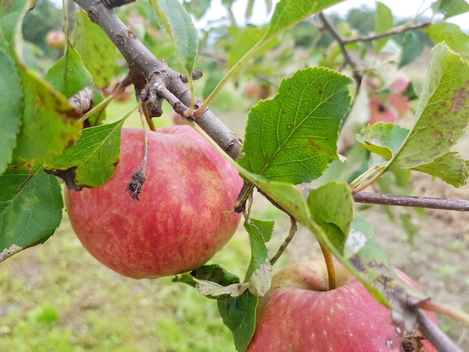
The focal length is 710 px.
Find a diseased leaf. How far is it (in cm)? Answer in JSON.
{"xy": [352, 249], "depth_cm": 24.5}
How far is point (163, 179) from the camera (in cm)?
32.8
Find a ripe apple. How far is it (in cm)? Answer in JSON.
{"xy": [161, 208], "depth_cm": 32.6}
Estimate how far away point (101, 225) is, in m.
0.331
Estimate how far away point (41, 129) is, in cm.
24.6
